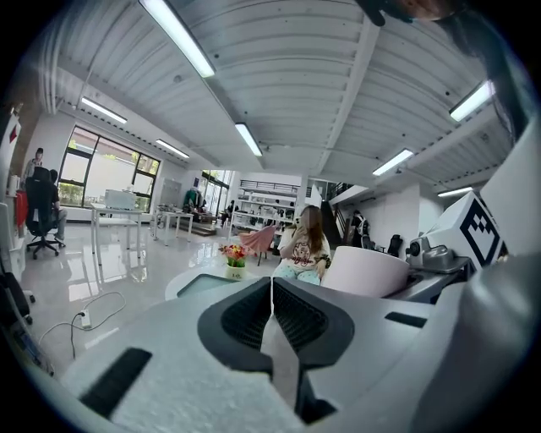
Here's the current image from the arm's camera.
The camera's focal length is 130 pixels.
closer to viewer point <226, 178> vs point <167, 247>:
Point <167, 247>.
how much farther point <204, 150> is than point <376, 149>:
5.1 ft.
nearer item, point <226, 188> vs point <245, 170>:
Point <245, 170>.
camera depth of point <196, 227>:
14.3 ft.
